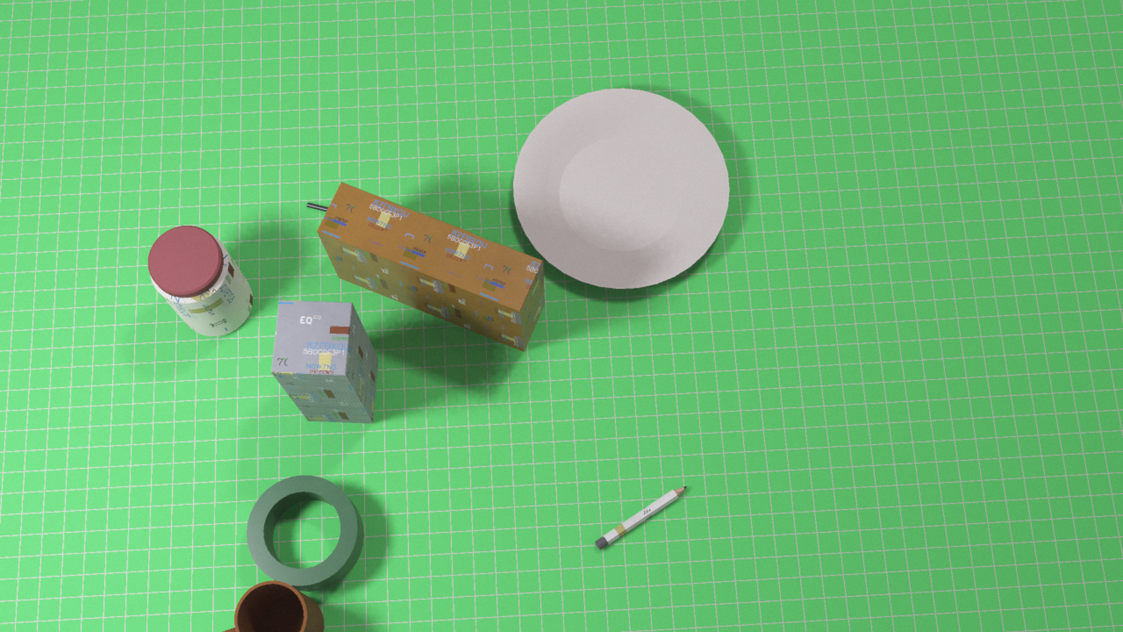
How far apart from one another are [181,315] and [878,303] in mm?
732

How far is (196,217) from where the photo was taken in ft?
5.05

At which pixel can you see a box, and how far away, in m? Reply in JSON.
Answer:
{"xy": [325, 361], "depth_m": 1.287}

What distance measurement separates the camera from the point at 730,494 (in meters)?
1.45

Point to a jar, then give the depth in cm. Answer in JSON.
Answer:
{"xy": [200, 280], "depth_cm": 136.9}

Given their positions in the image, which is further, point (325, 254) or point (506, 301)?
point (325, 254)

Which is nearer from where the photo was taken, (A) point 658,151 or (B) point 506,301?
(B) point 506,301

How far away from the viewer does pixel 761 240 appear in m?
1.53

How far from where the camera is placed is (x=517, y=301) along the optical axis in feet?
4.46

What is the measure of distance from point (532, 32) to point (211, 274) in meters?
0.48

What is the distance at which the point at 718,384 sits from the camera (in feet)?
4.86

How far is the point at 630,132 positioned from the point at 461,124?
189mm

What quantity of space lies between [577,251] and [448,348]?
0.17 metres

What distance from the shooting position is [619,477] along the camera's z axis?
1453 mm

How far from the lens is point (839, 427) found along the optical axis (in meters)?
1.47

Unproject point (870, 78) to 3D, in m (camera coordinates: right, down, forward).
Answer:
(0.348, -0.267, 1.588)

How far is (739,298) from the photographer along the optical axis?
1511 mm

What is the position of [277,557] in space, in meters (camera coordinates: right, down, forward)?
(-0.287, 0.244, 1.425)
